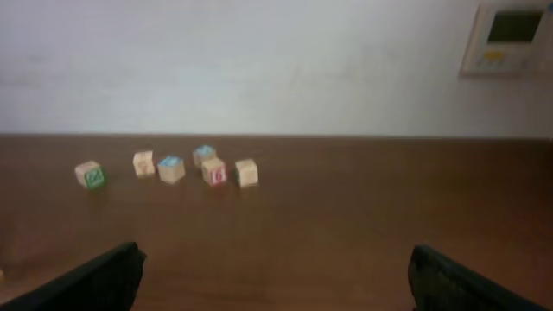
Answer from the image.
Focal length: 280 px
(1) Exercise: find the lateral displacement from the fingertips to the bird block seen at 213,168. In cm, please. No need to be exact. Say it as you would aloud.
Solution: Ten centimetres left.
(2) What forward distance along the tool axis separates the fingertips from the bird block seen at 213,168? In cm, please. No need to be exact. Say it as you would aloud.
Solution: Thirty-three centimetres.
